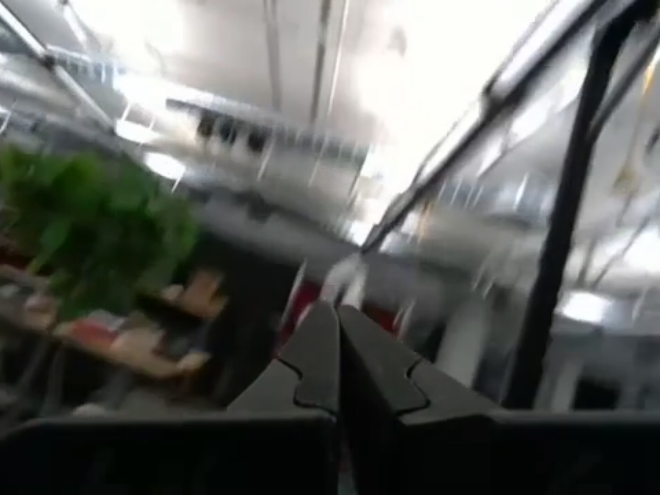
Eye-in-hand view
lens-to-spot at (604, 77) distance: 0.89 metres
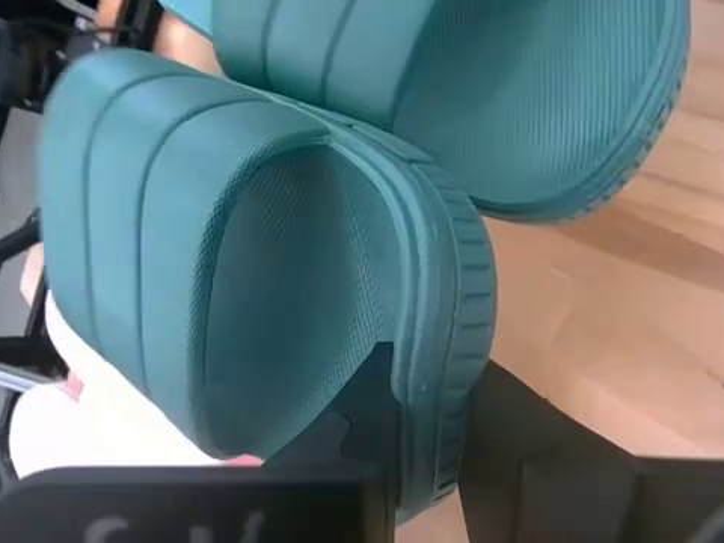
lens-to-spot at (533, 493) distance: 0.06 metres
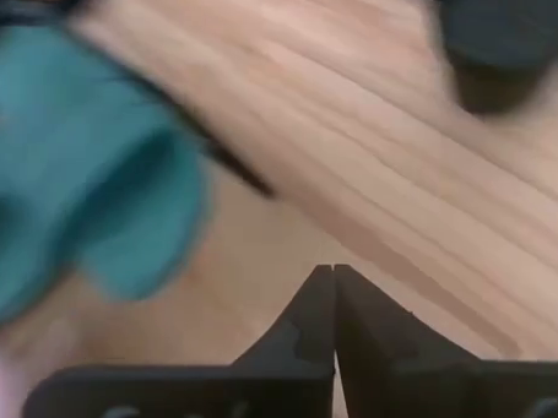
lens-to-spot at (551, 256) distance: 0.31 metres
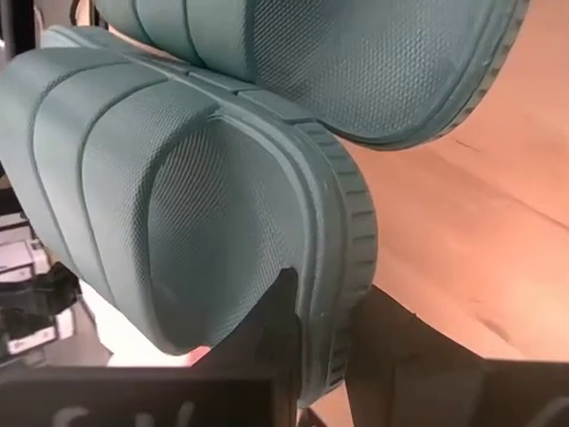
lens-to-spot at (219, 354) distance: 0.06 metres
